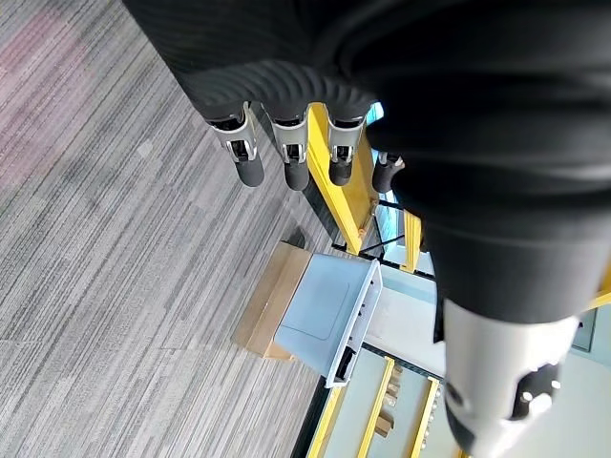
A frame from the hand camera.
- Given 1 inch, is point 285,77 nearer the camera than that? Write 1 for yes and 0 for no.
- 0
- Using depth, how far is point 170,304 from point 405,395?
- approx 69.6 inches
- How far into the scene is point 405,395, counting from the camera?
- Roughly 78.4 inches.
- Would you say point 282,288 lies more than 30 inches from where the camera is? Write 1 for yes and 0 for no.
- 1
